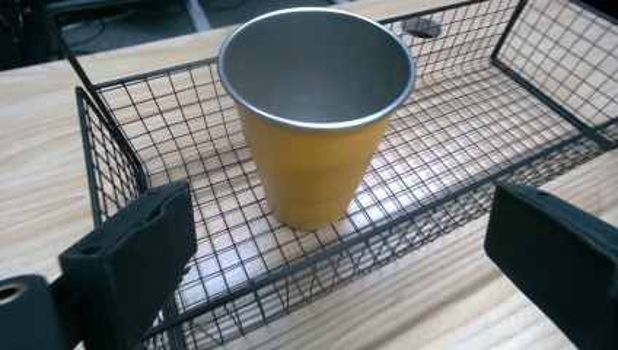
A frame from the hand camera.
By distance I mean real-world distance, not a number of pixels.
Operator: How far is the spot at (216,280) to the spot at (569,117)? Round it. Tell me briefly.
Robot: About 33 cm, straight-line.
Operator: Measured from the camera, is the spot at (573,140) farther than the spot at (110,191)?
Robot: Nope.
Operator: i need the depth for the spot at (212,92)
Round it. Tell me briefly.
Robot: The camera is 29 cm from the spot at (212,92).
